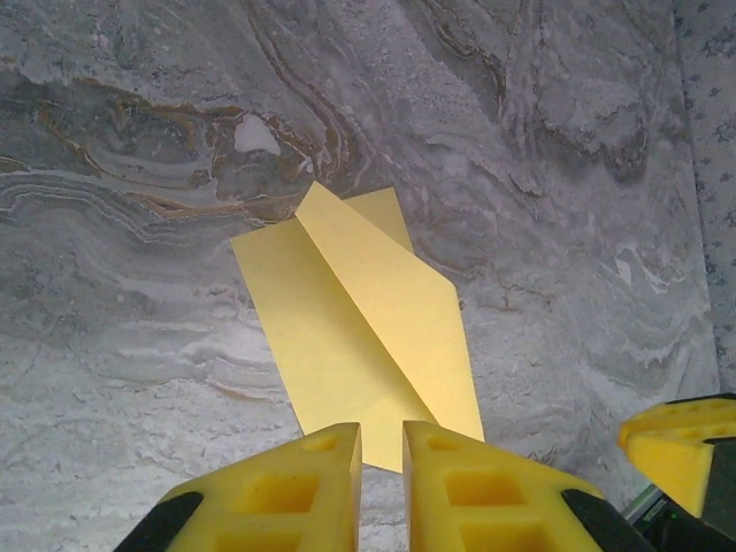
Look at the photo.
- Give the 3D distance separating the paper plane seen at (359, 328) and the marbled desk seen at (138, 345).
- I get 9.9 cm.
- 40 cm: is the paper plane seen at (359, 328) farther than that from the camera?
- no
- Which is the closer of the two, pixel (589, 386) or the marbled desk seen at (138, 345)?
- Pretty sure it's the marbled desk seen at (138, 345).
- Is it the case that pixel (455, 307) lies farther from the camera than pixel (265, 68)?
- yes
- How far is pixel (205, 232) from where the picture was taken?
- Pixel (205, 232) sits about 18.5 cm away.
